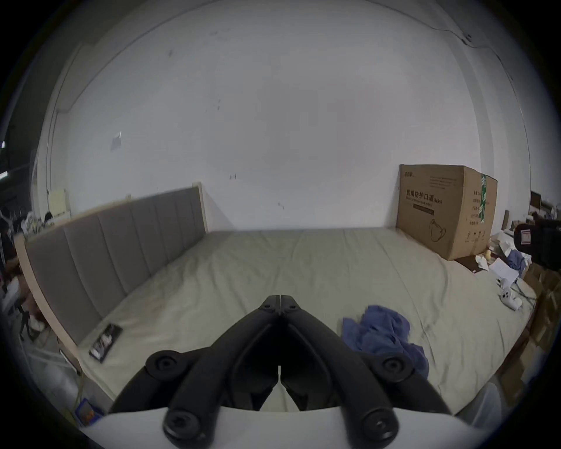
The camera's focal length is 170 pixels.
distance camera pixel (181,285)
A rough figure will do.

54 cm.

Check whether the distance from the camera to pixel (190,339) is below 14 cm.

Nope.

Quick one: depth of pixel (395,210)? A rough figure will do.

111 cm.

